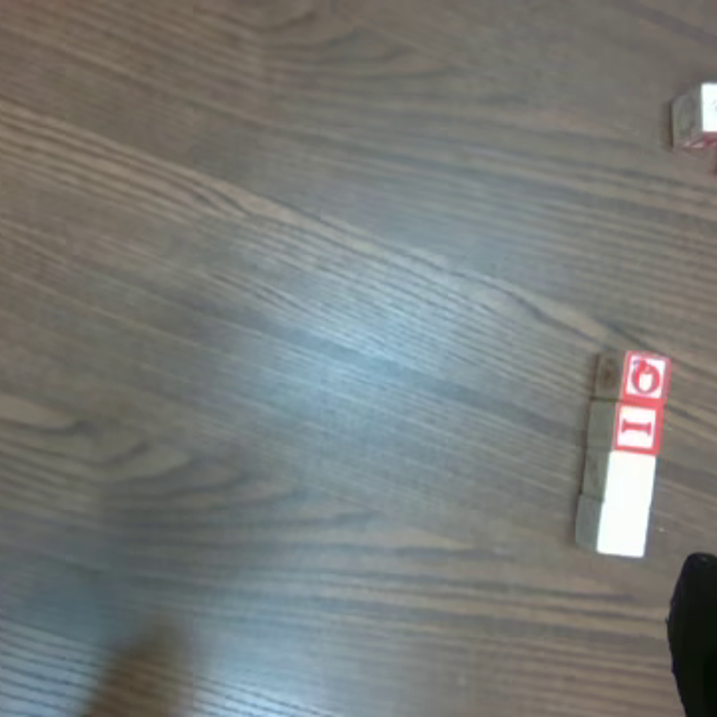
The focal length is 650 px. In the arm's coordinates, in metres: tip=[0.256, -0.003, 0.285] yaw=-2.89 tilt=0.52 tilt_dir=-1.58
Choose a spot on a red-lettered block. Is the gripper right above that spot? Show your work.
Red-lettered block: pixel (632, 375)
Where the gripper would land: (250, 438)
Error right in the image ≈ 0.226 m
Error up in the image ≈ 0.040 m
Image right, in the arm's axes = (cos(yaw), sin(yaw)) = (cos(-2.89), sin(-2.89)) = (-0.969, -0.249)
Image up, in the arm's axes = (-sin(yaw), cos(yaw)) = (0.249, -0.969)
Move = error right × image right + error up × image up = 0.226 × (-0.969, -0.249) + 0.040 × (0.249, -0.969) = (-0.209, -0.095) m
New position = tip + move = (0.256, -0.003) + (-0.209, -0.095) = (0.047, -0.098) m
Distance to move = √((-0.209)² + (-0.095)²) = 0.230 m
Lined up (within 0.02 m)? 0.230 ≥ 0.02, so no
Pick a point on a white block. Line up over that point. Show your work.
White block: pixel (708, 110)
Where the gripper would land: (250, 438)
Error right in the image ≈ 0.279 m
Error up in the image ≈ 0.205 m
Image right, in the arm's axes = (cos(yaw), sin(yaw)) = (cos(-2.89), sin(-2.89)) = (-0.969, -0.249)
Image up, in the arm's axes = (-sin(yaw), cos(yaw)) = (0.249, -0.969)
Move = error right × image right + error up × image up = 0.279 × (-0.969, -0.249) + 0.205 × (0.249, -0.969) = (-0.219, -0.268) m
New position = tip + move = (0.256, -0.003) + (-0.219, -0.268) = (0.037, -0.271) m
Distance to move = √((-0.219)² + (-0.268)²) = 0.346 m
Lined up before the move (within 0.02 m)? 0.346 ≥ 0.02, so no
